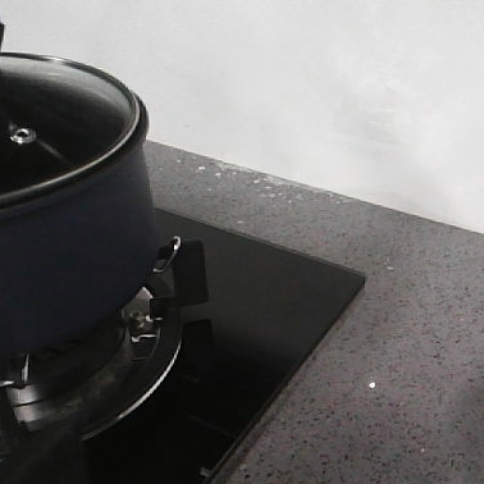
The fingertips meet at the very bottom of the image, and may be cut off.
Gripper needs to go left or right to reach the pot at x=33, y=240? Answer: left
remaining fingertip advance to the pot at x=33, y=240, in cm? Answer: 15.6
